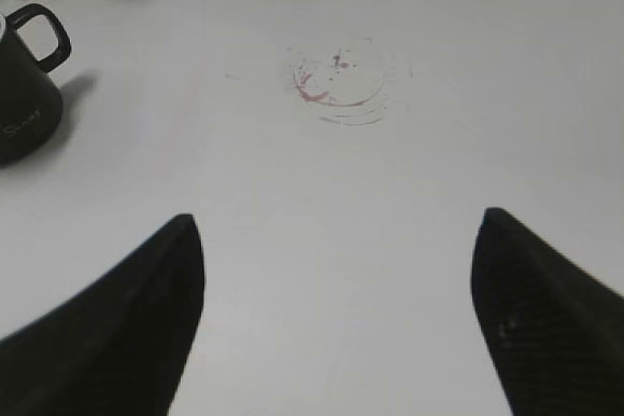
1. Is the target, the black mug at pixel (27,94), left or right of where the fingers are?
left
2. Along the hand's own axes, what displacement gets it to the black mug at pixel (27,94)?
left: 21.9 centimetres, down: 5.2 centimetres and forward: 26.7 centimetres
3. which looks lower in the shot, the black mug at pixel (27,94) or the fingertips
the fingertips
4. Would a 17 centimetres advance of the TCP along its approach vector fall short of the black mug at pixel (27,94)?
yes
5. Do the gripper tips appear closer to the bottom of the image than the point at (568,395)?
no
